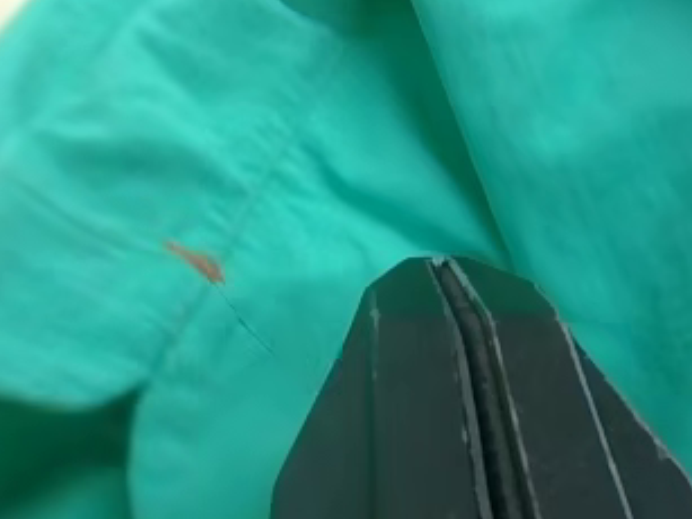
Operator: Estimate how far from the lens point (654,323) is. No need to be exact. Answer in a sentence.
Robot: Point (654,323) lies at roughly 10 cm from the camera.
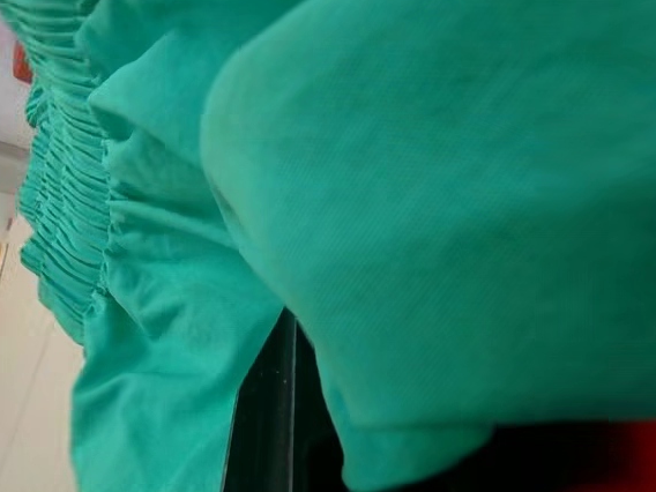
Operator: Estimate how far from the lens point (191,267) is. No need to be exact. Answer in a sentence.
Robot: Point (191,267) lies at roughly 11 cm from the camera.
